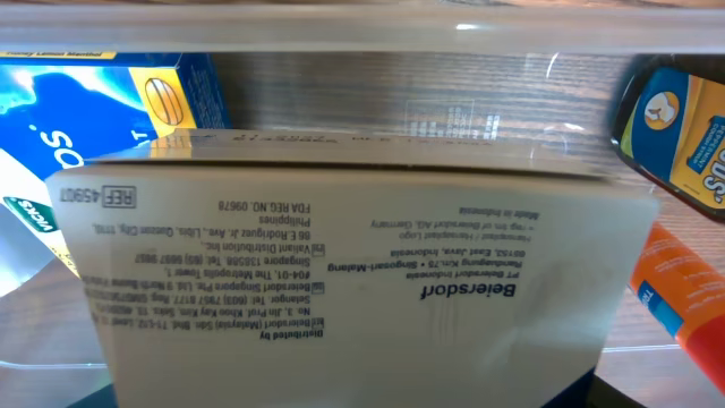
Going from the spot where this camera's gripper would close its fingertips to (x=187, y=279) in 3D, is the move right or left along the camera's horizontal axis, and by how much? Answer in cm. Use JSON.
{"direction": "left", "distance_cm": 2.5}

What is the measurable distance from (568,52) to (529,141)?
0.040m

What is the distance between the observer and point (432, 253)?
0.056m

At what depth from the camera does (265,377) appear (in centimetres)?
6.1

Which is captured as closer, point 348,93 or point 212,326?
point 212,326

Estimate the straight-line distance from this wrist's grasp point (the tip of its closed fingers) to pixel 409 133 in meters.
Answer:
0.100

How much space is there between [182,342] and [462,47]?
0.142 m

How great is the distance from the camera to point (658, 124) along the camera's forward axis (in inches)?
5.39

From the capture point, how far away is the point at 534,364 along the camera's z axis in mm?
63

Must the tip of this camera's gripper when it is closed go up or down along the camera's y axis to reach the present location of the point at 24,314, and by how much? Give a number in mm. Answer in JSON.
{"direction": "down", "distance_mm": 32}

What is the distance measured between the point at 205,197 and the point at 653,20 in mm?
182

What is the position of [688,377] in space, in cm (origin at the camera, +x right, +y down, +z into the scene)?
(25.4, 13.5, 28.6)

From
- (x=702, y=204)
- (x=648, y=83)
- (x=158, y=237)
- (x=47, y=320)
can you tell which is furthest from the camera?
(x=47, y=320)

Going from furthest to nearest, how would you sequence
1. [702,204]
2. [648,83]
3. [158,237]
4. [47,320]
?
1. [47,320]
2. [648,83]
3. [702,204]
4. [158,237]

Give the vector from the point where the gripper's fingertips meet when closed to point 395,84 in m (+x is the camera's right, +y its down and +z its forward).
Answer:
(0.014, -0.085, 0.060)

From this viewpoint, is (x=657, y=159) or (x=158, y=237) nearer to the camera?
(x=158, y=237)

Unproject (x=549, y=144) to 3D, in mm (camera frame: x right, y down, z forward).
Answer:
(88, -29, 173)

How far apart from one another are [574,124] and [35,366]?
358 mm

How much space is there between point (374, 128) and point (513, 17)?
70 mm

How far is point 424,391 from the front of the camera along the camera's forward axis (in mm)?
64

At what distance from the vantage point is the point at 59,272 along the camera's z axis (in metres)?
0.202

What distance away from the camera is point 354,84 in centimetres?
15.4

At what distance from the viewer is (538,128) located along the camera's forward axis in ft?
0.552

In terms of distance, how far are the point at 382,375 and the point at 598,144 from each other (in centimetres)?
16.6

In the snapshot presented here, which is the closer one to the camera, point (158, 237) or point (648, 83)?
point (158, 237)

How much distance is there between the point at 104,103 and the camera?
0.101 metres

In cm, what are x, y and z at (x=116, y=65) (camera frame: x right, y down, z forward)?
(-6.5, -3.7, 9.5)
